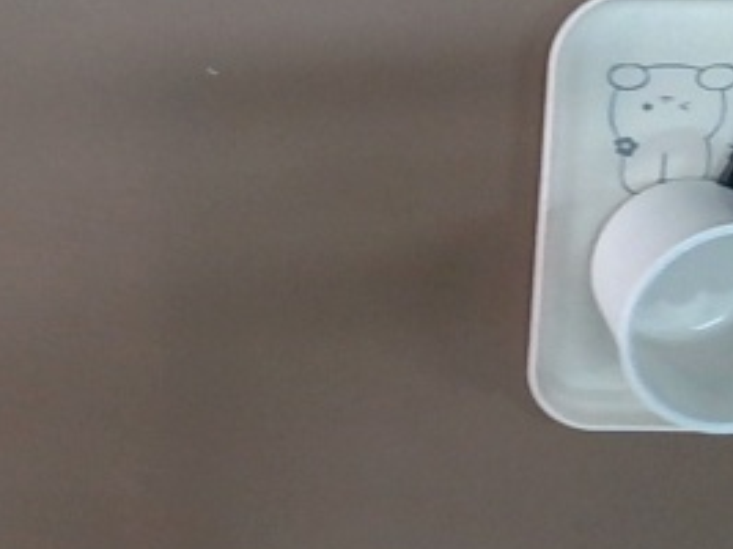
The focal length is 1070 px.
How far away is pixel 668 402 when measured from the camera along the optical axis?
47.9 cm

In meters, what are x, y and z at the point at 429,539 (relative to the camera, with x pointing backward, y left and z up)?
(-0.583, -0.033, -0.143)

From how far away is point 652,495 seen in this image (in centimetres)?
57.6

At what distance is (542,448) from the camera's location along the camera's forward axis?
565mm

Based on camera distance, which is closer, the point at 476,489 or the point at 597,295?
the point at 597,295

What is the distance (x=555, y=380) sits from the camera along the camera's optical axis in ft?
1.797

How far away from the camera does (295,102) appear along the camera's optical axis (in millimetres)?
498

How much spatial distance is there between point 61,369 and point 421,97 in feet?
0.756

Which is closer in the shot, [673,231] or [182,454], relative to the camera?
[673,231]

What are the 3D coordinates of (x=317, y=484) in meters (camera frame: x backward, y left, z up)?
(-0.570, 0.027, -0.112)

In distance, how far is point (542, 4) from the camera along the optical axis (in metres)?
0.485

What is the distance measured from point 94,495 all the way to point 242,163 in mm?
204

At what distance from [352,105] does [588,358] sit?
175 mm

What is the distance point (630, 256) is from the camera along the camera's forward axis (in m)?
0.477

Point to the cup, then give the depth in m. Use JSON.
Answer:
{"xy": [723, 314], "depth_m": 0.540}

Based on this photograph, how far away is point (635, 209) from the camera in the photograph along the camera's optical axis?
0.501 m

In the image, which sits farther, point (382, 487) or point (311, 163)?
point (382, 487)

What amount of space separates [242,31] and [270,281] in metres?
0.124
